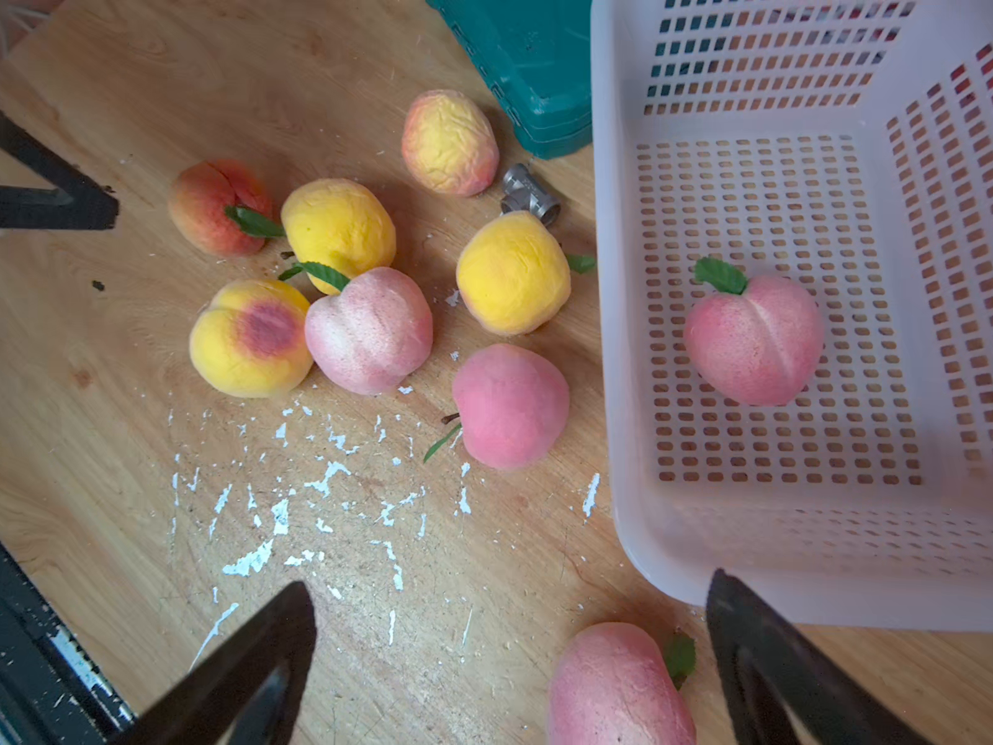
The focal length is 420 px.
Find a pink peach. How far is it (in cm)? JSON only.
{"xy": [618, 683], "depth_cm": 20.8}
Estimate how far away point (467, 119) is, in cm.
30.3
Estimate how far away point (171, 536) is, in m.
0.308
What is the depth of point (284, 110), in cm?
39.9
